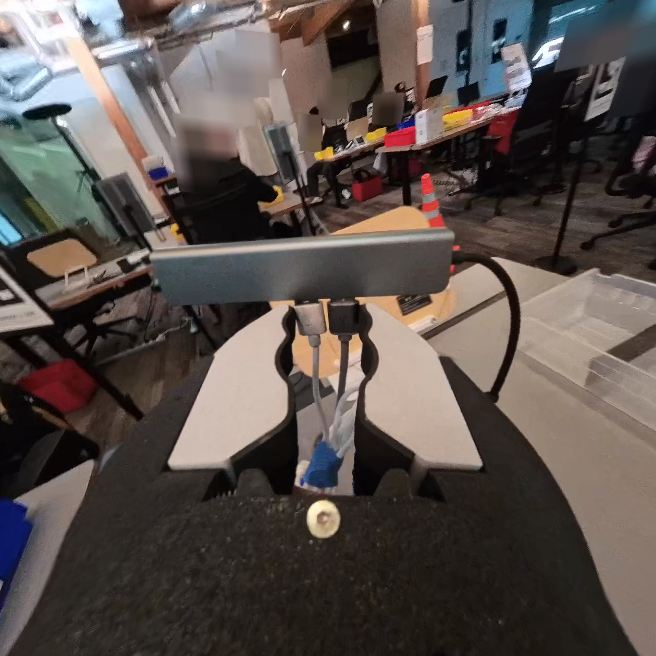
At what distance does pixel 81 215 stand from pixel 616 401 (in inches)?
263.57

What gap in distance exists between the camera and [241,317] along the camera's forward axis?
7.924 feet

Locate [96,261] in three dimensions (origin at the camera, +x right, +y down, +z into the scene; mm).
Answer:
(-1827, -521, 2169)

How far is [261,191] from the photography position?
1843mm

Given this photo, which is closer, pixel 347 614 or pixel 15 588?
pixel 347 614

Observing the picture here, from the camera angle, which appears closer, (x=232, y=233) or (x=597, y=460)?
(x=597, y=460)

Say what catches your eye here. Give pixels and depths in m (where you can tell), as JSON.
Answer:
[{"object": "black plug", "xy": [342, 316], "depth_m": 0.132}, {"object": "grey metal hub", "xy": [301, 268], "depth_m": 0.121}, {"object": "silver plug", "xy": [310, 317], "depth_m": 0.135}, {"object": "grey bench", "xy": [601, 492], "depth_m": 0.365}, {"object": "clear plastic tray", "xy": [596, 330]}]

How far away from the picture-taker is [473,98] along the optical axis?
480.5 centimetres

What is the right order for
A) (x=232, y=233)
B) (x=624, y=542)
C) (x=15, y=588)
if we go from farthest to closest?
(x=232, y=233), (x=15, y=588), (x=624, y=542)

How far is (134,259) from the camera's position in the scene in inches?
85.54

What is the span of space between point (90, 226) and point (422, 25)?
6380mm

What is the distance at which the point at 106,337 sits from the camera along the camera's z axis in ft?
9.107

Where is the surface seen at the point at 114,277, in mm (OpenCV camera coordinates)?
(-1510, -355, 1951)

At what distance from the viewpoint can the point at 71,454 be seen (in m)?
0.879

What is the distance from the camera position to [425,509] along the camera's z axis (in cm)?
5.0

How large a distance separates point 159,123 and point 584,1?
6.991m

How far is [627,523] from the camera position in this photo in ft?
1.100

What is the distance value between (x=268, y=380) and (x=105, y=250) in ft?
18.913
